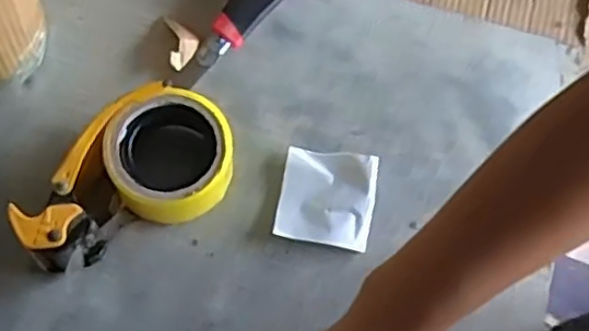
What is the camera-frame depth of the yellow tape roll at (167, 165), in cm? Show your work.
Edges: (167, 88), (167, 225)
Actual size parallel to the image plane ≈ 10.6 cm
Size in the image = 225 - 88 = 137 px
Focal length ≈ 720 px
Distance from the camera = focal length * actual size / size in the image = 720 * 10.6 / 137 = 55.7 cm
